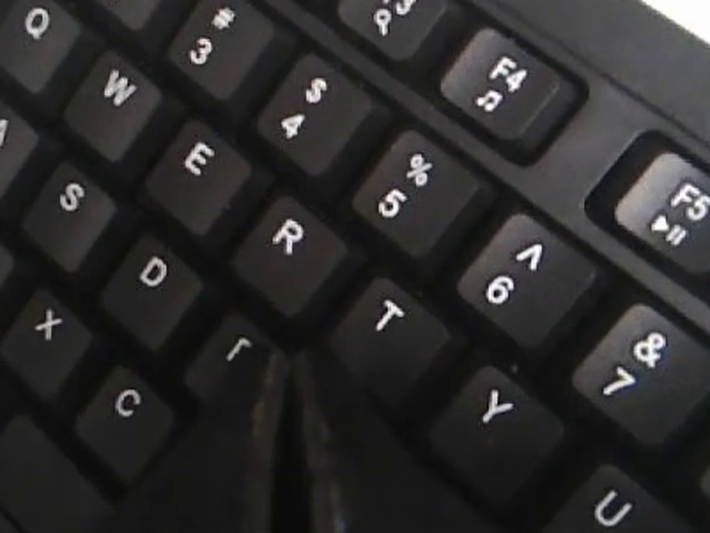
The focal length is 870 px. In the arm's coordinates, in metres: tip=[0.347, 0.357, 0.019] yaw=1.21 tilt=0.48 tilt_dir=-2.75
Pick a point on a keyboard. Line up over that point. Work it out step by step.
Keyboard: at (162, 101)
Where the gripper would land: (309, 437)
Offset right in the picture ≈ -0.027 m
Offset up in the picture ≈ 0.051 m
Picture right, in the arm's axes = (cos(yaw), sin(yaw)) = (cos(1.21), sin(1.21)) = (0.353, 0.936)
Picture up, in the arm's axes = (-sin(yaw), cos(yaw)) = (-0.936, 0.353)
Move = offset right × picture right + offset up × picture up = -0.027 × (0.353, 0.936) + 0.051 × (-0.936, 0.353) = (-0.057, -0.007) m
New position = tip + move = (0.347, 0.357) + (-0.057, -0.007) = (0.290, 0.350) m
Length of the move = √((-0.057)² + (-0.007)²) = 0.057 m
Lined up already (within 0.02 m)? 0.057 ≥ 0.02, so no
